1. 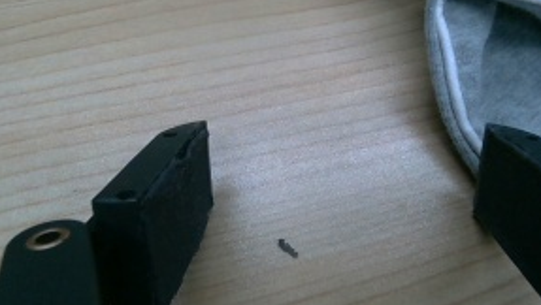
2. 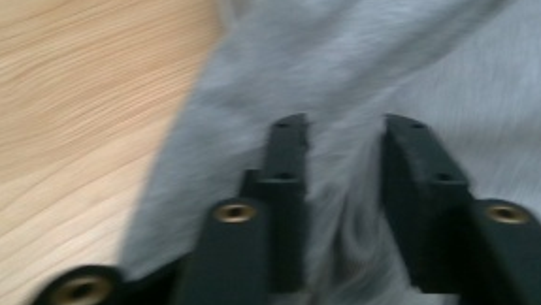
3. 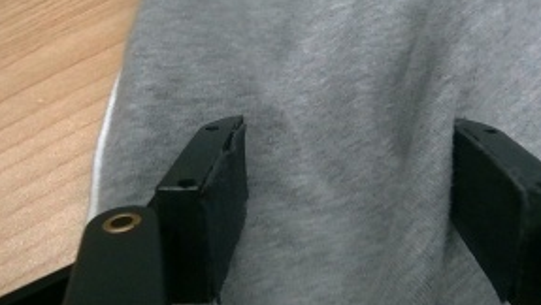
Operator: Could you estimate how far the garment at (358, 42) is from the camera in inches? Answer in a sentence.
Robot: The garment at (358, 42) has a depth from the camera of 4.4 in.
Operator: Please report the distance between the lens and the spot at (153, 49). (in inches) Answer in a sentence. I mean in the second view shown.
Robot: The spot at (153, 49) lies at roughly 7.3 in from the camera.
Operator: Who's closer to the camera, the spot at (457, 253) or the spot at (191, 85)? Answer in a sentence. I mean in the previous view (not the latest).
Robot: From the camera's viewpoint, the closer of the spot at (457, 253) and the spot at (191, 85) is the spot at (457, 253).
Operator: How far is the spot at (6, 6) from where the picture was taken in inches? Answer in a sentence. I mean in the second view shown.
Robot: Looking through the camera, the spot at (6, 6) is about 7.9 in away.
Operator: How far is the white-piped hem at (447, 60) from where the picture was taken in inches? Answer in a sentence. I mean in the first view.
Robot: In camera coordinates, the white-piped hem at (447, 60) has a depth of 4.1 in.
